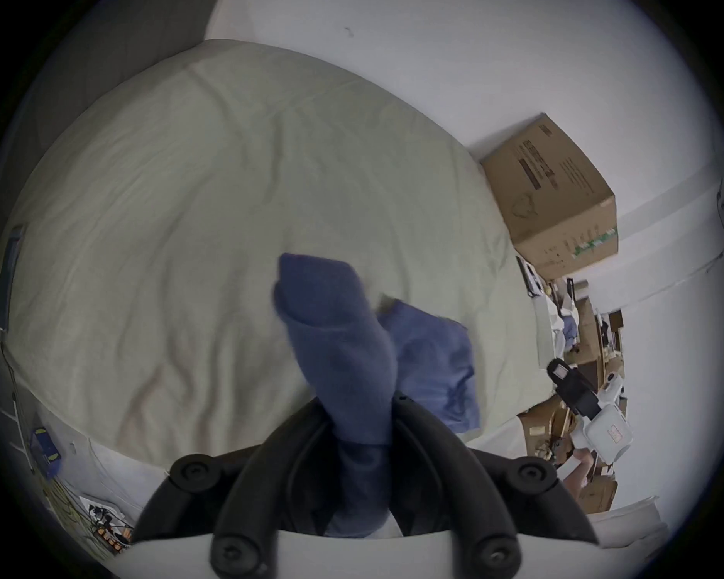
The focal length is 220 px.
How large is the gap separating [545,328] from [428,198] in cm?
62.3

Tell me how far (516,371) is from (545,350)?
9.84 inches

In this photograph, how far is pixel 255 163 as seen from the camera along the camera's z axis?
27.0cm

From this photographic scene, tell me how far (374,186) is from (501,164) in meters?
0.925

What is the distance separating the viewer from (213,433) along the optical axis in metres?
0.151

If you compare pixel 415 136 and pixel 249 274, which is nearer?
pixel 249 274

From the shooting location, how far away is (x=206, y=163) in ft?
0.749

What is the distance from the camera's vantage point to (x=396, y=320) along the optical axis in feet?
0.917

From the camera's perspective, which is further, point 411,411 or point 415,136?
point 415,136

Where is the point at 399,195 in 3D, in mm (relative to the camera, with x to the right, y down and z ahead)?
(74, -190, 411)

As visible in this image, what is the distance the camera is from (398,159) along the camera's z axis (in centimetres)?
46.3

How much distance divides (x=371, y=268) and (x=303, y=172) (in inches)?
7.43

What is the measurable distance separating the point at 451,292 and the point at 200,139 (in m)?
0.520

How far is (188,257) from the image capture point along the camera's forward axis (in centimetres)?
19.2

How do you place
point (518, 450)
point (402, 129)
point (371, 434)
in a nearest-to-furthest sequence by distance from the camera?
1. point (371, 434)
2. point (518, 450)
3. point (402, 129)

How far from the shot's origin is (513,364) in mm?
469

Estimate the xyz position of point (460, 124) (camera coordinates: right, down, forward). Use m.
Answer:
(0.481, -0.816, 0.804)

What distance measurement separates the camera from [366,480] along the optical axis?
6.8 centimetres

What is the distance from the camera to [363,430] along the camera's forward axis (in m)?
0.074

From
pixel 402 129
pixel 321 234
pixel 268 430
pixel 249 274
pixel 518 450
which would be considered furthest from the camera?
pixel 402 129

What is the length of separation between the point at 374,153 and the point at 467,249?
31.1 centimetres

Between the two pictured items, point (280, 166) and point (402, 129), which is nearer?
point (280, 166)

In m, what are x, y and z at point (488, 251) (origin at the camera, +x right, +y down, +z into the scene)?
(0.363, -0.109, 0.556)
